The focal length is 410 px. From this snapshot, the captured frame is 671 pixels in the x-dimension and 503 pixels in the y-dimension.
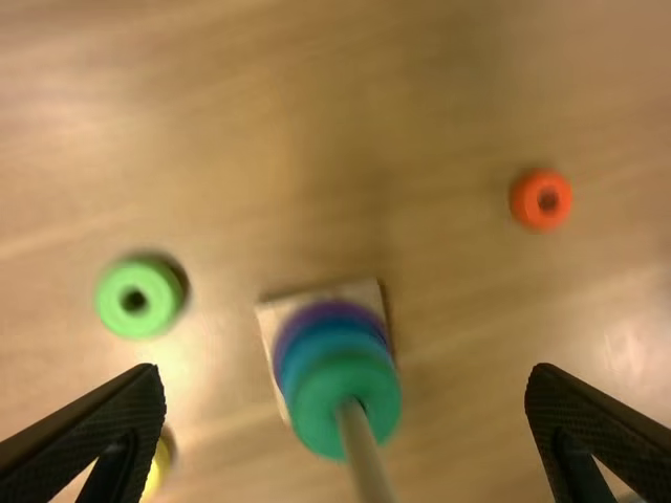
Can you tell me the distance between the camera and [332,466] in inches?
12.17

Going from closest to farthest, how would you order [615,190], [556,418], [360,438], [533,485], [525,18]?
[556,418] → [360,438] → [525,18] → [615,190] → [533,485]

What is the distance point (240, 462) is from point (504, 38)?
14.19 inches

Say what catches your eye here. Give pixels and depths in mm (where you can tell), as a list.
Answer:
- light green ring (138,300)
- peg (364,455): 163 mm

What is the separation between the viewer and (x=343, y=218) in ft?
0.944

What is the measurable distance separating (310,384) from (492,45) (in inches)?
10.16

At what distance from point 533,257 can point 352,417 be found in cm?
20.3

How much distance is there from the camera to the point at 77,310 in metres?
0.270

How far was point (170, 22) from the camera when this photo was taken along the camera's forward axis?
10.09 inches

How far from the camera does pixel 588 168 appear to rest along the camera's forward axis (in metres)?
0.310

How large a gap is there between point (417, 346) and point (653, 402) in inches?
8.62

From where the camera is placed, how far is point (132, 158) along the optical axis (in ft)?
0.864

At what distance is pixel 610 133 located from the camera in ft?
1.013

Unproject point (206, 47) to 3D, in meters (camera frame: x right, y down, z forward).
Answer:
(-0.085, -0.130, 0.261)

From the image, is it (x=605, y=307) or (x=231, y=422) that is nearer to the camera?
(x=231, y=422)

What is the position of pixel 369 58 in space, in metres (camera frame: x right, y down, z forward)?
(0.021, -0.130, 0.277)

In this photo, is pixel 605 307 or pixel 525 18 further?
pixel 605 307

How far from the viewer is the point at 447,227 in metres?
0.299
